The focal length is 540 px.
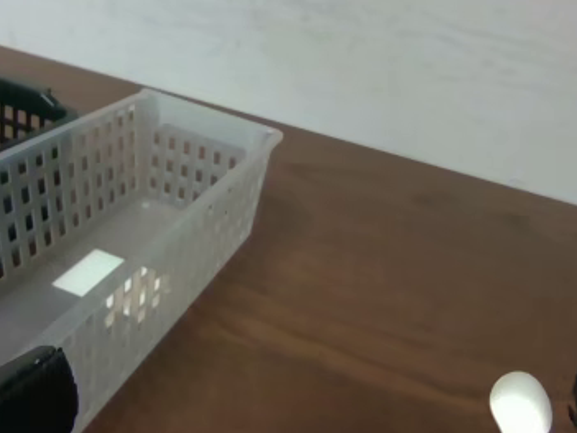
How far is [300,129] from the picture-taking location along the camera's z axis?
62.7 centimetres

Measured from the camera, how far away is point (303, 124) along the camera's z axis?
2.032 ft

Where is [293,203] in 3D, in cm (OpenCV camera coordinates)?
(0.5, -1.3, 49.0)

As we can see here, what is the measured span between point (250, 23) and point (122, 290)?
1.334 ft

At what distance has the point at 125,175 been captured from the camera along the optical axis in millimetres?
429

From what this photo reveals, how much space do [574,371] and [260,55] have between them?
0.431 metres

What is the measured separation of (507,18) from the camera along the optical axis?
499 mm

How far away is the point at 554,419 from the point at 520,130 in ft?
1.061

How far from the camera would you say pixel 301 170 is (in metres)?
0.547

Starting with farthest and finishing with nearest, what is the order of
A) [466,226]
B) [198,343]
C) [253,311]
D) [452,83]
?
[452,83], [466,226], [253,311], [198,343]

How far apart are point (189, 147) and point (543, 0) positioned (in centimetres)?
35.7

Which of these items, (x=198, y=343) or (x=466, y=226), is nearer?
(x=198, y=343)

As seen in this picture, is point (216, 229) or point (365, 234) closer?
point (216, 229)

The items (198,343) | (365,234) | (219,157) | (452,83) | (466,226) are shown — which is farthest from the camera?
(452,83)

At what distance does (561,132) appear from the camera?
0.542 metres

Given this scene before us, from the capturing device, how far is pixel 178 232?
283mm

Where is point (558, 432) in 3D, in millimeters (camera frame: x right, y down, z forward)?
(163, 130, 318)

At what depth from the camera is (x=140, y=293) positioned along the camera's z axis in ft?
0.887

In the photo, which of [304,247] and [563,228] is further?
[563,228]

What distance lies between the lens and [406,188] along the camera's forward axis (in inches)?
21.86

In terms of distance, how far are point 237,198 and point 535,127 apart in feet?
1.186

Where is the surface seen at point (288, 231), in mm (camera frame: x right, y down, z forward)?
(1, 12, 452)

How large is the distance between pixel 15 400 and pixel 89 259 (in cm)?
31.3
